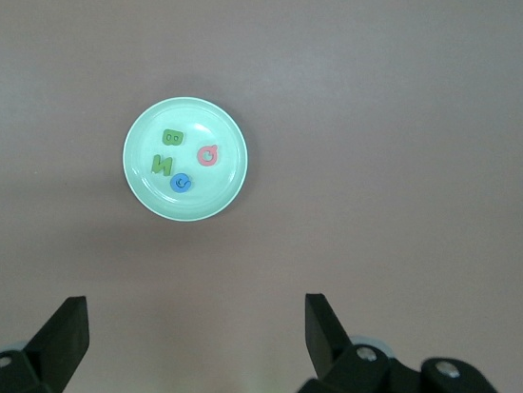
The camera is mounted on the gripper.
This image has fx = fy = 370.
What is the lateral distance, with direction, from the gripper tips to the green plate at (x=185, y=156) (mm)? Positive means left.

42

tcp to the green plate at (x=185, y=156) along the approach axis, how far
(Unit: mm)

446

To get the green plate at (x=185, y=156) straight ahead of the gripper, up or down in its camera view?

up

